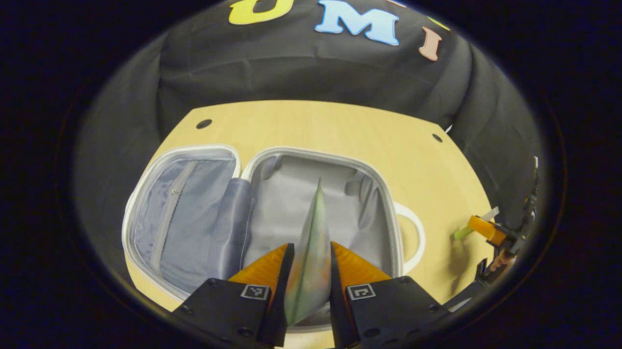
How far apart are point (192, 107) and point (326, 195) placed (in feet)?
3.385

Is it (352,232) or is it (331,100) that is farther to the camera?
(331,100)

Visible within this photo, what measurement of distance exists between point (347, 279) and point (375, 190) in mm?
208

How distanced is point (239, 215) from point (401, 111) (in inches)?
38.27

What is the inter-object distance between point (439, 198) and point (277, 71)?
870 millimetres

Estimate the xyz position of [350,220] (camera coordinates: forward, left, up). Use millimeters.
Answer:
(277, -76, -98)

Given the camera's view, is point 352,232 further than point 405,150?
No

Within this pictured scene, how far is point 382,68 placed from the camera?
0.551m

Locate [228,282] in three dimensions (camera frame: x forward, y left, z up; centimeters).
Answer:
(5.8, 4.6, -6.8)

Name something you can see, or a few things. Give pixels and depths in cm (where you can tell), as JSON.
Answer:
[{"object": "flat green sachet", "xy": [310, 243]}, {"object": "white suitcase", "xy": [271, 159], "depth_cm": 29.1}]

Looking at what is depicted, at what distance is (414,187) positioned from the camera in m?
0.335

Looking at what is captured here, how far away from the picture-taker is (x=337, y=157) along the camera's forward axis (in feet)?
0.926

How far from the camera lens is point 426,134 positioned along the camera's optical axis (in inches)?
21.10

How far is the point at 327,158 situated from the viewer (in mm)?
283

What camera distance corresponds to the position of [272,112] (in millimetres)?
526

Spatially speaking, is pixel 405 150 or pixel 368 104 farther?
pixel 368 104

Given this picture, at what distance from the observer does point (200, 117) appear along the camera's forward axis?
1.621 feet

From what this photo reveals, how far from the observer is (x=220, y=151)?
27.4 cm
